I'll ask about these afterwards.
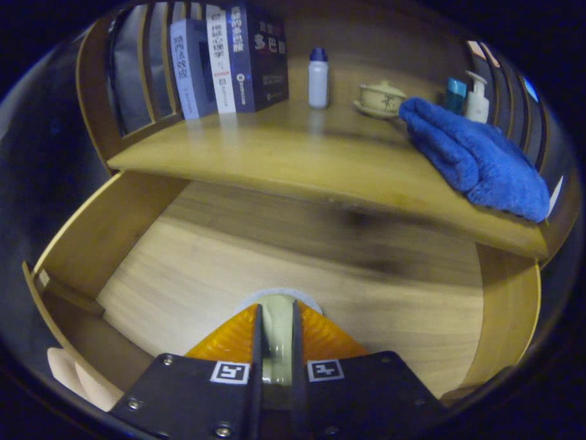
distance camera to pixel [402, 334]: 6.1 in
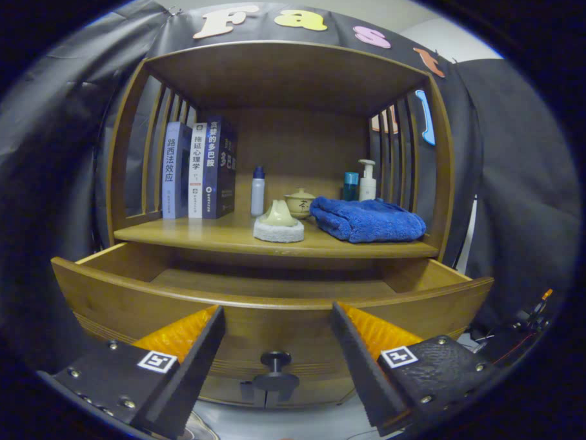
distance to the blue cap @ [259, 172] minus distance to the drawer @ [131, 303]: 14.3 in
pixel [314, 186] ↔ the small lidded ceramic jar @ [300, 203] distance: 5.5 in
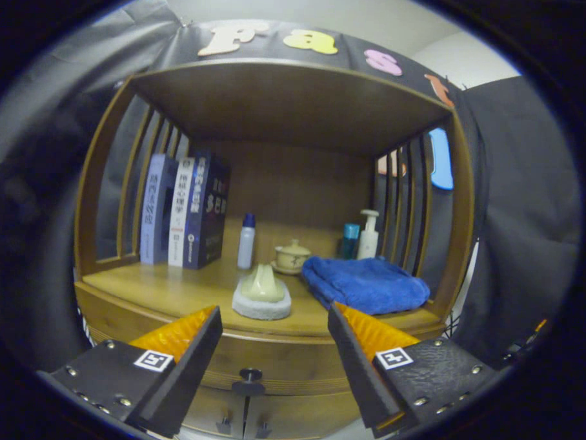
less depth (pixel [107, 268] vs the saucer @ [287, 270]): pixel [107, 268]
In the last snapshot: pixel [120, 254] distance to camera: 10.8 in
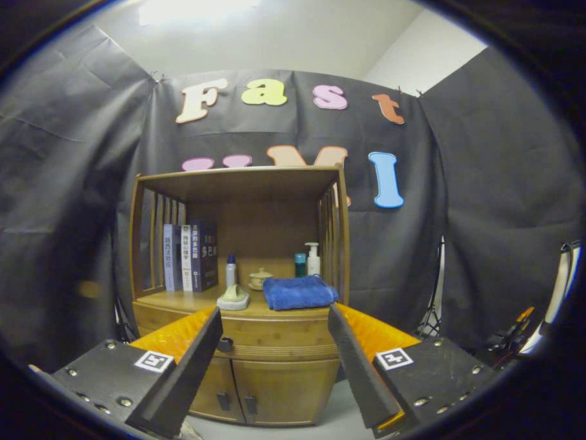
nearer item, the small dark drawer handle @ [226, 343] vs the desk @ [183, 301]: the small dark drawer handle
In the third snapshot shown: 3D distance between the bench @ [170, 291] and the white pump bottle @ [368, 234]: 16.3 in
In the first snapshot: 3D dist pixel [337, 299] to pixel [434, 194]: 5.4 in
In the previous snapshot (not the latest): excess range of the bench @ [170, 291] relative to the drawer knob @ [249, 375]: 3.0 in
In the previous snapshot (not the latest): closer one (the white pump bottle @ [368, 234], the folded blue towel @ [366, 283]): the folded blue towel
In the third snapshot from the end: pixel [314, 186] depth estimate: 23.6 in
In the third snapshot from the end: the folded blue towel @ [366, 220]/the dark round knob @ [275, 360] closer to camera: the dark round knob
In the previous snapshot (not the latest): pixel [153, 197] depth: 13.2 in
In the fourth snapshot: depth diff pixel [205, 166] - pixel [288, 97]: -5.1 in
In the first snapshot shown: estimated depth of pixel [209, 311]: 6.8 in
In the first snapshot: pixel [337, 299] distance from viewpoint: 7.3 in
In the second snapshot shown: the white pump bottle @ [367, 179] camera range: 20.1 in
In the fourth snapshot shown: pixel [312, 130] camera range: 36.6 in
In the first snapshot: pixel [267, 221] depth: 10.0 in
